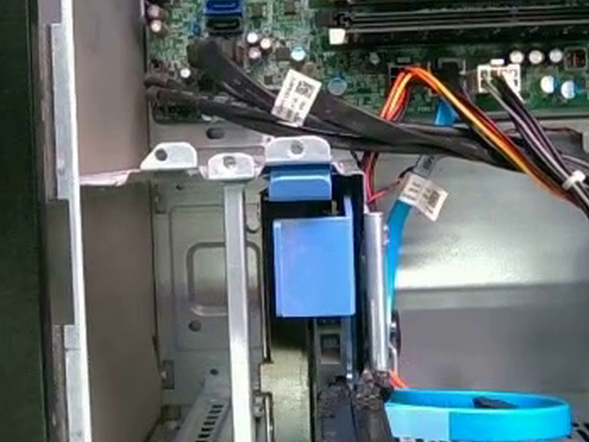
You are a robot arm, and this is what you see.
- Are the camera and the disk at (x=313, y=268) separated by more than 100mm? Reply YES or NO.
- YES.
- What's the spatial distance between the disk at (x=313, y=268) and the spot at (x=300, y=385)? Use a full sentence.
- As the crow flies, the disk at (x=313, y=268) to the spot at (x=300, y=385) is 34mm.
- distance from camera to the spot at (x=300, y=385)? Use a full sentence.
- The spot at (x=300, y=385) appears at a camera distance of 189mm.
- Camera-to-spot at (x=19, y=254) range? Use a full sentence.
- From the lens, the spot at (x=19, y=254) is about 166mm away.
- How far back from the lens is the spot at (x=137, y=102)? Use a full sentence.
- The spot at (x=137, y=102) is at a depth of 299mm.
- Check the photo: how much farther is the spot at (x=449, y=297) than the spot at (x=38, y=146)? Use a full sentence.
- The additional distance from the camera to the spot at (x=449, y=297), beyond the spot at (x=38, y=146), is 173mm.
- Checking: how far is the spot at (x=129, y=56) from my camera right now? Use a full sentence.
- The depth of the spot at (x=129, y=56) is 288mm.
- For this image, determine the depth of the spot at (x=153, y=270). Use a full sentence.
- From the lens, the spot at (x=153, y=270) is about 336mm away.
